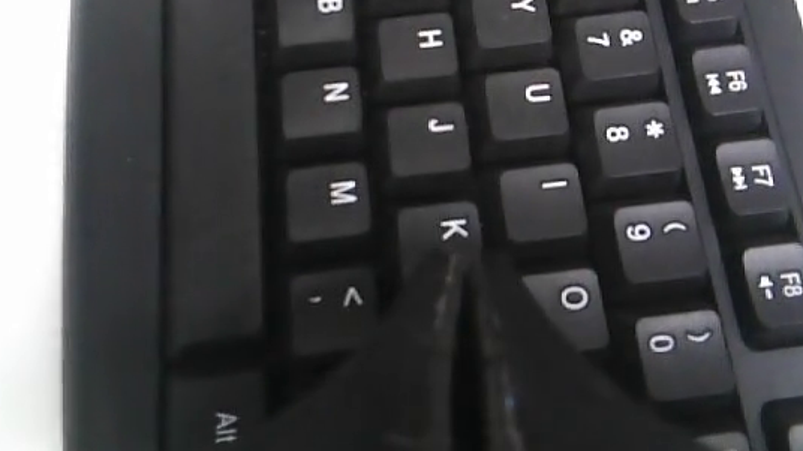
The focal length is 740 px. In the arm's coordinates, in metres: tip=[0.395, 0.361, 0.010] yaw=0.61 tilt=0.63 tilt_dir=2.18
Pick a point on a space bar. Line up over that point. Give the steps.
Space bar: at (214, 294)
Going straight down, the gripper lands at: (464, 345)
Gap right in the picture: about -0.042 m
Gap up in the picture: about 0.008 m
Picture right, in the arm's axes = (cos(yaw), sin(yaw)) = (cos(0.61), sin(0.61)) = (0.820, 0.573)
Picture up, in the arm's axes = (-sin(yaw), cos(yaw)) = (-0.573, 0.820)
Move = gap right * picture right + gap up * picture up = -0.042 * (0.820, 0.573) + 0.008 * (-0.573, 0.820) = (-0.039, -0.018) m
Goal = tip + move = (0.395, 0.361) + (-0.039, -0.018) = (0.356, 0.343) m
Length of the move = sqrt((-0.039)^2 + (-0.018)^2) = 0.043 m
Lined up before the move (within 0.02 m)? 0.043 >= 0.02, so no
